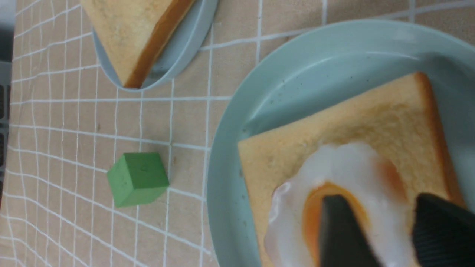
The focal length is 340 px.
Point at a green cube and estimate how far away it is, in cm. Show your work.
Position in the image: (137, 179)
Edge pixels: (110, 185), (164, 170)
Size in the image = sqrt((164 - 110)**2 + (185 - 170)**2) = 56 px
Actual size ~ 4.8 cm
Depth = focal length * actual size / size in the image = 340 * 4.8 / 56 = 29.1 cm
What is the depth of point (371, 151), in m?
0.150
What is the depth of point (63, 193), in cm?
45.6
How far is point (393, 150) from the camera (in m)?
0.146
